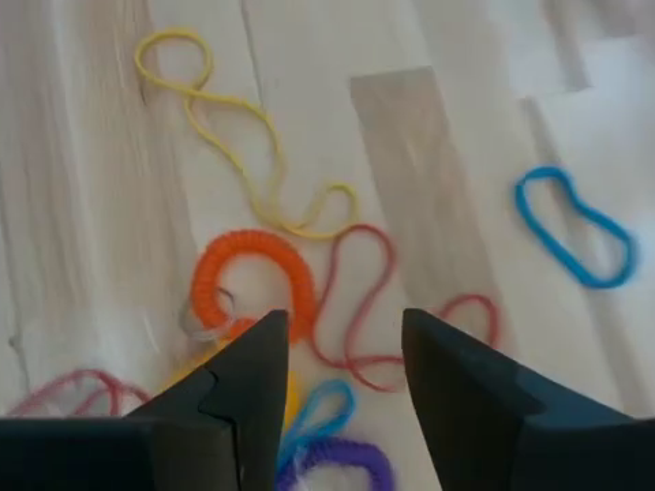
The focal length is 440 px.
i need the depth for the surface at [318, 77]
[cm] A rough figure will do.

Around 22 cm.

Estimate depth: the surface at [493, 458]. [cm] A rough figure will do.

Around 7 cm.

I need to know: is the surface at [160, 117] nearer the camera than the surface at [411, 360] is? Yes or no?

No.

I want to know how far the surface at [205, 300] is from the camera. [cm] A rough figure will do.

Around 19 cm.

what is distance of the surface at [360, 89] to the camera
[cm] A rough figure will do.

Around 22 cm.

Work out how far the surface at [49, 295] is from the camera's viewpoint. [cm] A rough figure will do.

Around 18 cm.

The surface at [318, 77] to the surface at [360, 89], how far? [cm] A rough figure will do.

Around 2 cm.

